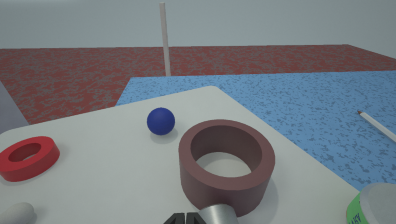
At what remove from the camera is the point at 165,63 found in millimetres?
1850

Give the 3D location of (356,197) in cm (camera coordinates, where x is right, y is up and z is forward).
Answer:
(15.3, -8.2, 17.0)

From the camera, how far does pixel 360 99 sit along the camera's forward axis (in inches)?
15.19

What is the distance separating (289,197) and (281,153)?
66 millimetres

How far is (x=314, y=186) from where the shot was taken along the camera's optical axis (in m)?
0.206

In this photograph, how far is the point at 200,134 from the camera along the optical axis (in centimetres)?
21.7

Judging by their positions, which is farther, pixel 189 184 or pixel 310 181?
pixel 310 181

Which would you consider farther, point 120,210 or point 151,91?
point 151,91

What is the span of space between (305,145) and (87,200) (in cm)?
29.3

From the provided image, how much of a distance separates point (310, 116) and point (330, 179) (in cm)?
14.5

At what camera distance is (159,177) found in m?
0.214

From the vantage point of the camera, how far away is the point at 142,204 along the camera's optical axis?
18.6cm

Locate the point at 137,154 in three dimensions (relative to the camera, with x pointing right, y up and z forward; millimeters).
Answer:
(-83, -59, 244)

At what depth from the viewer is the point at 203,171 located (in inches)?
6.46

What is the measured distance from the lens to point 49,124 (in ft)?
0.973

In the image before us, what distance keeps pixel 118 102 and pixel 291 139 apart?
0.327 meters
